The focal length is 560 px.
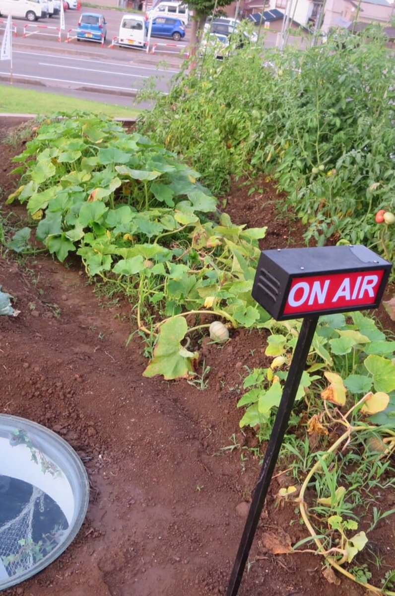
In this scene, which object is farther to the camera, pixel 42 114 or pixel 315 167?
pixel 42 114

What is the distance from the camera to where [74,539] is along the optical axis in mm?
1775

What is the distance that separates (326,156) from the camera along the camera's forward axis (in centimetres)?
387

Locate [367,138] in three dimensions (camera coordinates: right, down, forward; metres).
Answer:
(1.07, -1.00, 3.56)

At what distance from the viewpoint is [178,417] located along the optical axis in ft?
7.62

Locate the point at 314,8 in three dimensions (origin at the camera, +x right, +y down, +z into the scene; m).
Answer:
(3.25, -8.02, 15.66)

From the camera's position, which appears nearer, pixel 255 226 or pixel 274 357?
pixel 274 357

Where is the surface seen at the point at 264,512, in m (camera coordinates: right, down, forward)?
(0.23, 0.74, 1.95)

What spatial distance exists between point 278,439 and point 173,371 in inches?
48.2

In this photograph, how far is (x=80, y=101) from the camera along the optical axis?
9.16m

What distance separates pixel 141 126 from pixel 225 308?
348cm

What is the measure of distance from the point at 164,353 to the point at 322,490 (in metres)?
0.90

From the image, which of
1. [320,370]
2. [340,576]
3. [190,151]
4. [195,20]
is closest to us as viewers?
[340,576]

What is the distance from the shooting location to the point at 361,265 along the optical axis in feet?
3.70

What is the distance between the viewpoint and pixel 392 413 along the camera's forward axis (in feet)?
6.83

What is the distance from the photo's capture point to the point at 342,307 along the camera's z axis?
1.16 m

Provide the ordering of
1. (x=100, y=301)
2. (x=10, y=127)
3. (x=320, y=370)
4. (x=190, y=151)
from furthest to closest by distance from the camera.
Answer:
(x=10, y=127) > (x=190, y=151) > (x=100, y=301) > (x=320, y=370)

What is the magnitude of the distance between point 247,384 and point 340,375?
1.28 ft

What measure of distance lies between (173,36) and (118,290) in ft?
79.3

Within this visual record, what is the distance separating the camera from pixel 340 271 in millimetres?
1101

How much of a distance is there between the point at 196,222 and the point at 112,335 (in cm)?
98

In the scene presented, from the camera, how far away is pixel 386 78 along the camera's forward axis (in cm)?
349

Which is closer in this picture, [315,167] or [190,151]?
[315,167]
